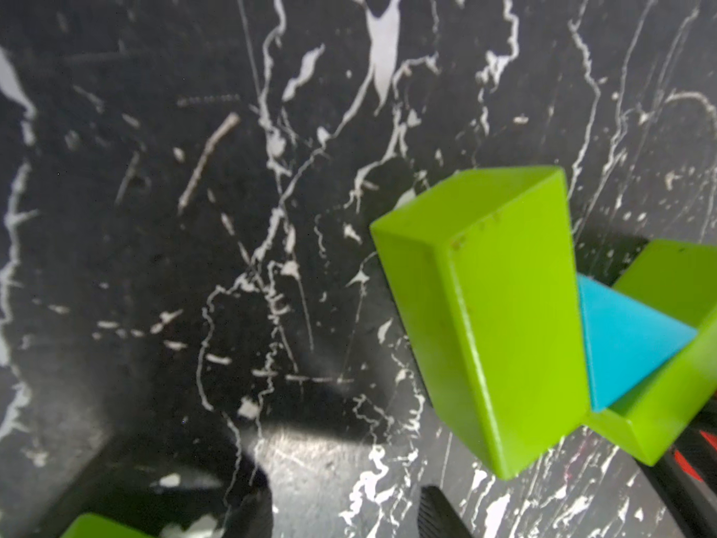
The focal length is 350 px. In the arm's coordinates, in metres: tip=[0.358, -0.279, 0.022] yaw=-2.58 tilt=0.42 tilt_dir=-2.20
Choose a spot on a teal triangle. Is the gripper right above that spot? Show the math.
Teal triangle: at (632, 337)
Spot straight below the gripper: (341, 491)
Error right in the picture ≈ 0.066 m
Error up in the picture ≈ 0.045 m
Picture right, in the arm's axes = (cos(yaw), sin(yaw)) = (cos(-2.58), sin(-2.58)) = (-0.846, -0.533)
Picture up, in the arm's axes = (-sin(yaw), cos(yaw)) = (0.533, -0.846)
Move = error right × picture right + error up × picture up = 0.066 × (-0.846, -0.533) + 0.045 × (0.533, -0.846) = (-0.032, -0.073) m
Goal = tip + move = (0.358, -0.279) + (-0.032, -0.073) = (0.326, -0.352) m
Distance to move = √((-0.032)² + (-0.073)²) = 0.080 m
Lined up (within 0.02 m)? 0.080 ≥ 0.02, so no
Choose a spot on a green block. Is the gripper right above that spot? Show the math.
Green block: at (705, 284)
Spot straight below the gripper: (341, 491)
Error right in the picture ≈ 0.101 m
Error up in the picture ≈ 0.052 m
Picture right, in the arm's axes = (cos(yaw), sin(yaw)) = (cos(-2.58), sin(-2.58)) = (-0.846, -0.533)
Picture up, in the arm's axes = (-sin(yaw), cos(yaw)) = (0.533, -0.846)
Move = error right × picture right + error up × picture up = 0.101 × (-0.846, -0.533) + 0.052 × (0.533, -0.846) = (-0.058, -0.098) m
Goal = tip + move = (0.358, -0.279) + (-0.058, -0.098) = (0.300, -0.377) m
Distance to move = √((-0.058)² + (-0.098)²) = 0.114 m
Lined up (within 0.02 m)? 0.114 ≥ 0.02, so no
